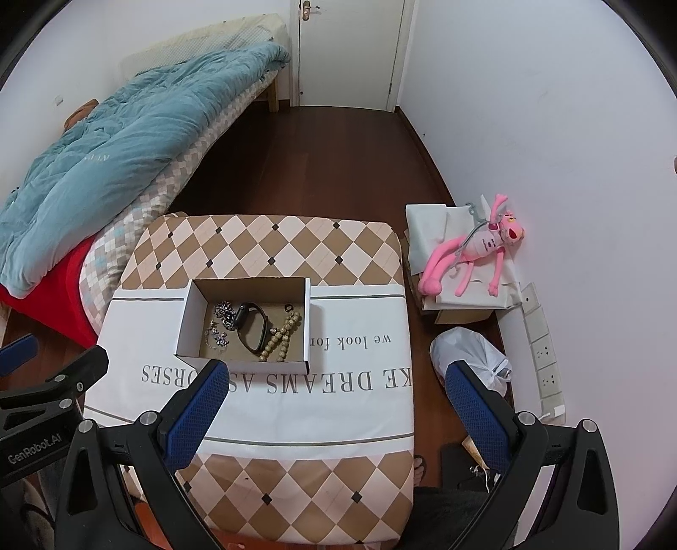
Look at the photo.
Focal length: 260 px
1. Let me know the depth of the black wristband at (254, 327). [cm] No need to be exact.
Approx. 39cm.
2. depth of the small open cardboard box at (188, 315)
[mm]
Approx. 332mm.
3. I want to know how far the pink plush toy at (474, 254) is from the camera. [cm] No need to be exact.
Approx. 78cm.
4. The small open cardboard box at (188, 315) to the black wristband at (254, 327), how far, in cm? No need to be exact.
Approx. 10cm.
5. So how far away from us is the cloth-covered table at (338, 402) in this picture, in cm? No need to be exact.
Approx. 34cm.
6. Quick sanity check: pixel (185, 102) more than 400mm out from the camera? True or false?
True.
